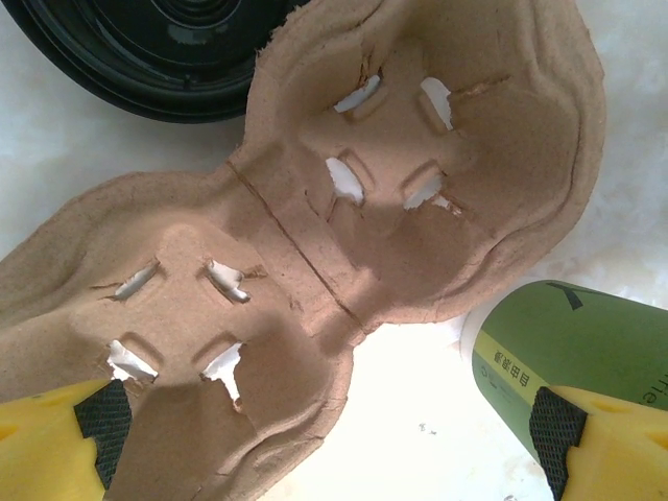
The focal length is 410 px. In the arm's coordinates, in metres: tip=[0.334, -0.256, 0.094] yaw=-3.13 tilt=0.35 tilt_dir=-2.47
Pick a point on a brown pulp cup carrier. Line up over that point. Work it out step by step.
Brown pulp cup carrier: pixel (275, 260)
Spot straight below the gripper: (276, 294)
Offset right in the image ≈ -0.007 m
Offset up in the image ≈ 0.025 m
Image right, in the arm's axes = (cos(yaw), sin(yaw)) = (cos(-3.13), sin(-3.13)) = (-1.000, -0.012)
Image up, in the arm's axes = (-sin(yaw), cos(yaw)) = (0.012, -1.000)
Move = offset right × image right + offset up × image up = -0.007 × (-1.000, -0.012) + 0.025 × (0.012, -1.000) = (0.007, -0.025) m
New position = tip + move = (0.334, -0.256) + (0.007, -0.025) = (0.341, -0.281) m
Distance to move = √(0.007² + (-0.025)²) = 0.026 m
Lined up to begin with (within 0.02 m)? 0.026 ≥ 0.02, so no
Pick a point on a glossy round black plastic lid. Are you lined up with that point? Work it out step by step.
Glossy round black plastic lid: pixel (165, 60)
Spot straight below the gripper: (276, 294)
Offset right in the image ≈ -0.034 m
Offset up in the image ≈ 0.082 m
Image right, in the arm's axes = (cos(yaw), sin(yaw)) = (cos(-3.13), sin(-3.13)) = (-1.000, -0.012)
Image up, in the arm's axes = (-sin(yaw), cos(yaw)) = (0.012, -1.000)
Move = offset right × image right + offset up × image up = -0.034 × (-1.000, -0.012) + 0.082 × (0.012, -1.000) = (0.035, -0.082) m
New position = tip + move = (0.334, -0.256) + (0.035, -0.082) = (0.369, -0.338) m
Distance to move = √(0.035² + (-0.082)²) = 0.089 m
Lined up (within 0.02 m)? 0.089 ≥ 0.02, so no
